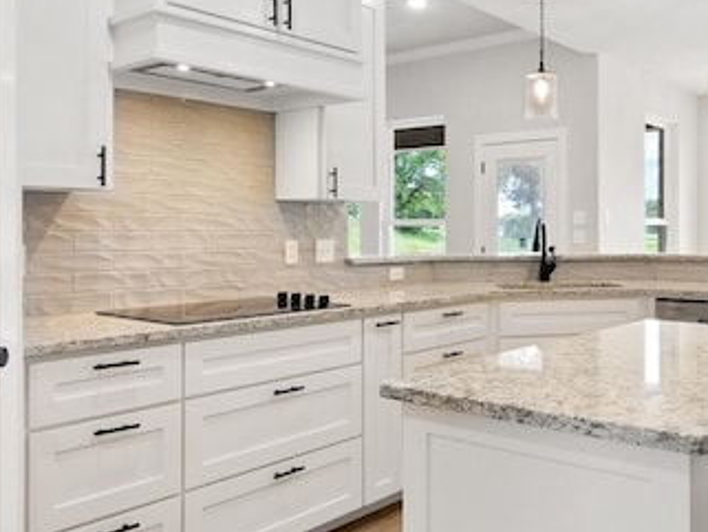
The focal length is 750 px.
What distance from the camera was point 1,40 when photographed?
199 centimetres

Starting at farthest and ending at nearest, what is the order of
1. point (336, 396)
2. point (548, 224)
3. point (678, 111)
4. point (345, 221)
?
point (678, 111) > point (548, 224) > point (345, 221) > point (336, 396)

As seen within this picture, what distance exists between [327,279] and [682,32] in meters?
3.33

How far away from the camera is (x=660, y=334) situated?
205 cm

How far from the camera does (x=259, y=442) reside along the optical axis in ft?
9.18

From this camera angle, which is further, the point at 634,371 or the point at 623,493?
the point at 634,371

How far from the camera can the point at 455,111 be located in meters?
6.49

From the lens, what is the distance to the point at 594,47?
5.61 metres

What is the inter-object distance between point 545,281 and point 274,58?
8.23 ft

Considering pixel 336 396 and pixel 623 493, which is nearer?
pixel 623 493

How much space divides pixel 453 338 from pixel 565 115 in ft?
9.87

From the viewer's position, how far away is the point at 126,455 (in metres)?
2.46

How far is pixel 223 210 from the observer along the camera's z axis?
3.44 metres

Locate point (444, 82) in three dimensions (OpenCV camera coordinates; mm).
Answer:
(812, -1627, 6573)

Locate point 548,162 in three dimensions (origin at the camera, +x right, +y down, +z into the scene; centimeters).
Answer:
(160, -85, 598)

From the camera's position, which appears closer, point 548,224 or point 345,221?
point 345,221

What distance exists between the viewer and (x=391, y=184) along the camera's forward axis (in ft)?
23.1

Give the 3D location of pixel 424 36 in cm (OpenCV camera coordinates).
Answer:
(60, -192, 621)

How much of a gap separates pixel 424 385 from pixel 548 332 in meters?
2.67

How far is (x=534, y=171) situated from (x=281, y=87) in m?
3.58

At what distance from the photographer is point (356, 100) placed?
10.3 ft

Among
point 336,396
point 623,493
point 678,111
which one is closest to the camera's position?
point 623,493

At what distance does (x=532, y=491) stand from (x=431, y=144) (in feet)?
18.5
